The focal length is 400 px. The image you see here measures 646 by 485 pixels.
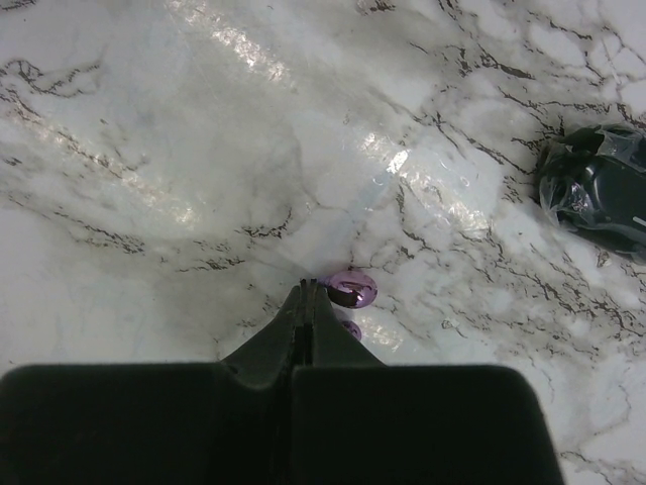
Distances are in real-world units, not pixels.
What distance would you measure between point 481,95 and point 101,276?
0.15m

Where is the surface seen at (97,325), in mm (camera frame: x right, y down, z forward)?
(-86, 31, 148)

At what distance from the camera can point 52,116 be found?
4.98 inches

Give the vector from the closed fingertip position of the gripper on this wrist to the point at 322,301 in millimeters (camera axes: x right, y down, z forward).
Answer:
(5, -1, -21)

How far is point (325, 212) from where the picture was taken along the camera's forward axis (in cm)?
14.4

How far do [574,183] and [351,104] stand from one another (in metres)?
0.08

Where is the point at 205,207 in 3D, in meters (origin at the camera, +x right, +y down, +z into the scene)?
(-0.042, -0.013, 0.140)

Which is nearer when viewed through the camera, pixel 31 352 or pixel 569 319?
pixel 31 352

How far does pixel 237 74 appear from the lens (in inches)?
5.05

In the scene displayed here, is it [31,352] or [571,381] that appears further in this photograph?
[571,381]

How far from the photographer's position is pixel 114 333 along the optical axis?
15.0 cm

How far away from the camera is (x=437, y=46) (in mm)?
132

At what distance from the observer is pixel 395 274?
15.4cm

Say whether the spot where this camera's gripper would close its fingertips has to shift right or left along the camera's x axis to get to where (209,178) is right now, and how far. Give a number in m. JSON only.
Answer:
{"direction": "left", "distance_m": 0.034}

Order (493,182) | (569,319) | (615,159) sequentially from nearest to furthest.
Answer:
(615,159) < (493,182) < (569,319)

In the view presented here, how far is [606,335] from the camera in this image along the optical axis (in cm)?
17.3

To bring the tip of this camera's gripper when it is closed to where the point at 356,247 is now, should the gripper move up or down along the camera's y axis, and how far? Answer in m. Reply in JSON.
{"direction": "up", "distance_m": 0.019}

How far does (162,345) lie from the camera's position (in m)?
0.15

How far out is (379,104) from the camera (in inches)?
5.33

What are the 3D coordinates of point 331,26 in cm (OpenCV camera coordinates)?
(0.2, -7.0, 12.7)

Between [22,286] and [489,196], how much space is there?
0.17m

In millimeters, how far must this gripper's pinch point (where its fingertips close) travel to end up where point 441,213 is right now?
59

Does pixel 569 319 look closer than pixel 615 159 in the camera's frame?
No

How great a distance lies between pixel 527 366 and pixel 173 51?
18.6cm

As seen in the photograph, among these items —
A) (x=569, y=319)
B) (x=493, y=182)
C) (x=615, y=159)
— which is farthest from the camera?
(x=569, y=319)

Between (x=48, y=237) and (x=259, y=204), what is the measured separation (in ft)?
0.24
